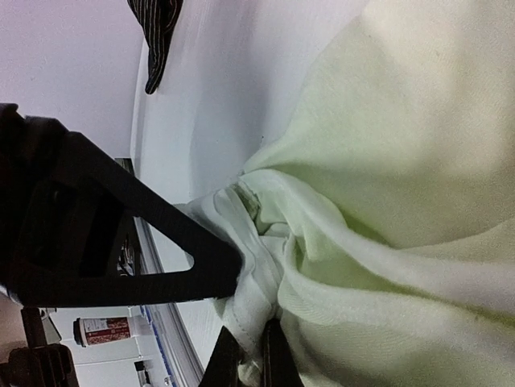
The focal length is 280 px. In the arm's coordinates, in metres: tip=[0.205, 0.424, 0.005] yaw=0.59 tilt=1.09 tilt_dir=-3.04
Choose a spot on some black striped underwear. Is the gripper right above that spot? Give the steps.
Black striped underwear: pixel (158, 32)
Spot straight below the gripper: (268, 329)
Error right in the picture ≈ -0.177 m
Error up in the picture ≈ 0.211 m
Picture right, in the arm's axes = (cos(yaw), sin(yaw)) = (cos(0.59), sin(0.59)) = (0.831, 0.556)
Picture up, in the arm's axes = (-sin(yaw), cos(yaw)) = (-0.556, 0.831)
Move = error right · picture right + error up · picture up = -0.177 · (0.831, 0.556) + 0.211 · (-0.556, 0.831) = (-0.264, 0.077) m
New position = tip + move = (0.205, 0.424) + (-0.264, 0.077) = (-0.059, 0.501) m
Length of the move = √((-0.264)² + 0.077²) = 0.275 m
Lined up (within 0.02 m)? 0.275 ≥ 0.02, so no
